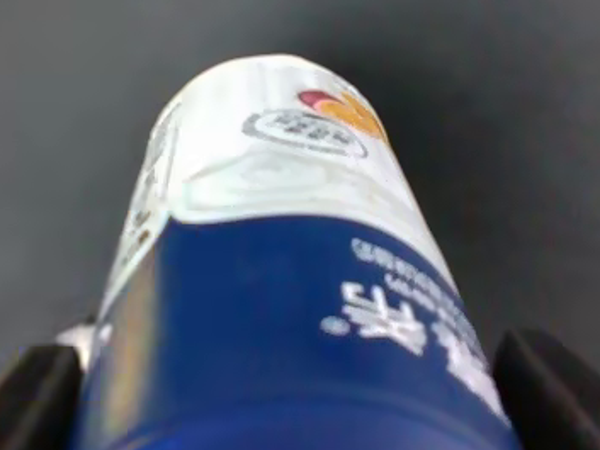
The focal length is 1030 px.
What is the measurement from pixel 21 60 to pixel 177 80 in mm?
59

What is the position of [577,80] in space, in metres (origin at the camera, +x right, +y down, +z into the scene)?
(0.120, -0.063, 0.456)

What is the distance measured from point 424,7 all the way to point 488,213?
0.091 meters

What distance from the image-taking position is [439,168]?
1.422 ft

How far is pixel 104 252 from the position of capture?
37.9 cm

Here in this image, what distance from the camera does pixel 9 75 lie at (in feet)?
1.183

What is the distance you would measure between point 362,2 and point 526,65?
8.0 centimetres

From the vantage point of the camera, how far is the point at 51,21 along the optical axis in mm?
366

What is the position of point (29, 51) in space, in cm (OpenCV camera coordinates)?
(-9.7, -6.2, 36.3)

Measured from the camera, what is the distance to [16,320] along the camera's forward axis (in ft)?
1.203

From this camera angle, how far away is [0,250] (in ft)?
1.191

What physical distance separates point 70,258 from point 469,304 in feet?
0.559

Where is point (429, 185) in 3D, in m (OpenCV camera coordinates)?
(0.053, -0.016, 0.432)

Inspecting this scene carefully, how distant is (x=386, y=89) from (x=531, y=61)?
0.227ft

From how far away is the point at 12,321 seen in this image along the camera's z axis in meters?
0.366

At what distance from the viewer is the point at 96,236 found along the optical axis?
14.83 inches

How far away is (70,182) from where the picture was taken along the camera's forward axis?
14.63 inches
